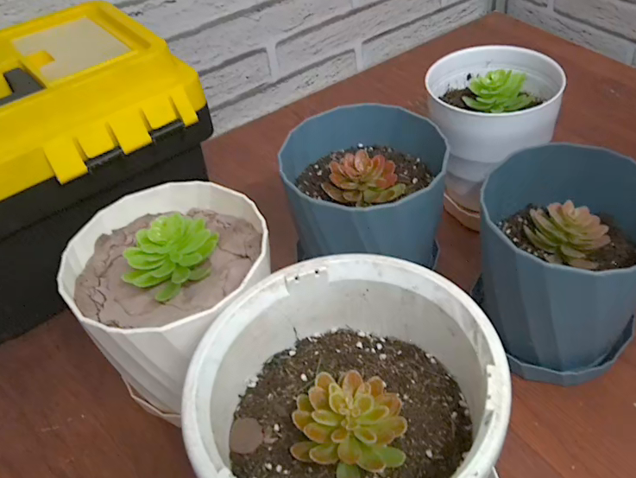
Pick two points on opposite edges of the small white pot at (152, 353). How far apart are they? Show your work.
True size ≈ 14.2 cm
Opposite edges: (107, 358), (213, 184)
Apparent size = √((213 − 107)² + (358 − 184)²) = 204 px
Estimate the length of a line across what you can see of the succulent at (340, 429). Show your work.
True size ≈ 5.7 cm
Opposite edges: (298, 428), (404, 431)
Apparent size = √((404 − 298)² + (431 − 428)²) = 106 px
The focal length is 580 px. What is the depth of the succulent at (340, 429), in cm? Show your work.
Depth = focal length × true size / apparent size = 580 × 5.7 / 106 = 31.2 cm
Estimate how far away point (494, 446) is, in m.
0.267
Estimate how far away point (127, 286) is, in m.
0.402
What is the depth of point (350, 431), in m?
0.307
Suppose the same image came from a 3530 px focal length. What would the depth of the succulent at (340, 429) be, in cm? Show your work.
Depth = focal length × true size / apparent size = 3530 × 5.7 / 106 = 189.8 cm
